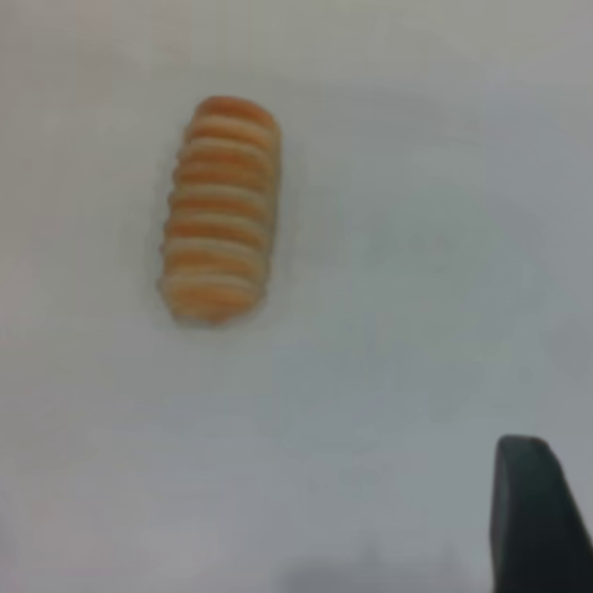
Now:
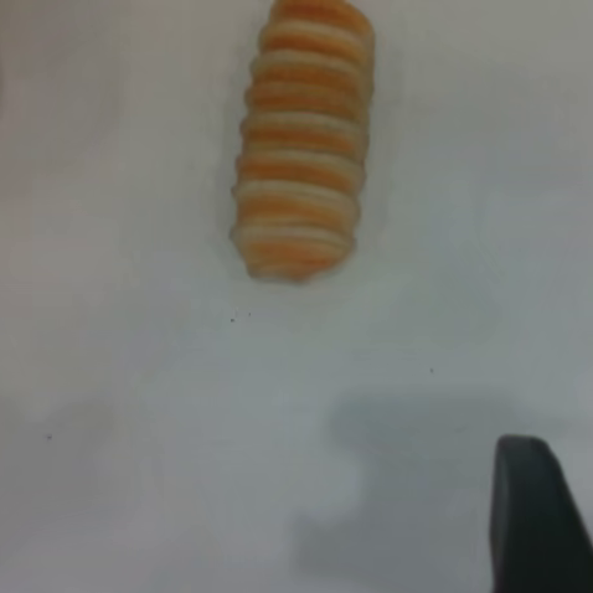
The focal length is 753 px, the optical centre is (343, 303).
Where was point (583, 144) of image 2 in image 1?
[453, 218]
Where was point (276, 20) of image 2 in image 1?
[198, 117]
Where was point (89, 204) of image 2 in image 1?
[34, 265]
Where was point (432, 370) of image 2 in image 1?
[334, 401]
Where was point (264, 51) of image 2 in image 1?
[188, 141]
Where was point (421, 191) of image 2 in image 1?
[322, 254]
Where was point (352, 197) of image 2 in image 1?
[263, 254]
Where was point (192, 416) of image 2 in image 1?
[121, 445]
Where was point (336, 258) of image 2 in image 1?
[249, 302]
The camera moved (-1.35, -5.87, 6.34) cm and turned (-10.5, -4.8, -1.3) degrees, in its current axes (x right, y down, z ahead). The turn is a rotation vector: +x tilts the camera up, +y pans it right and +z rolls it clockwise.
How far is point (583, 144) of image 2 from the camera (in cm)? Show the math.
In image 1: (453, 218)
Lens distortion: small
Corrected for the turn = (453, 218) rotated by (10.5, 4.8, 1.3) degrees = (528, 74)
Disparity in y = 74 - 144 = -70 px
Pixels from centre = 74 - 303 = -229 px
Depth = (focal length × move down - pixels from centre × move ahead) / disparity = (753 × (-5.87) - (-229) × 6.34) / (-70) = (-4420.11 - (-1451.86)) / (-70) = -2968.25 / (-70) = 42.4 cm
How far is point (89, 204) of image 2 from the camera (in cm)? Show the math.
In image 1: (34, 265)
Lens distortion: small
Corrected for the turn = (34, 265) rotated by (10.5, 4.8, 1.3) degrees = (101, 121)
Disparity in y = 121 - 204 = -83 px
Pixels from centre = 121 - 303 = -182 px
Depth = (focal length × move down - pixels from centre × move ahead) / disparity = (753 × (-5.87) - (-182) × 6.34) / (-83) = (-4420.11 - (-1153.88)) / (-83) = -3266.23 / (-83) = 39.4 cm
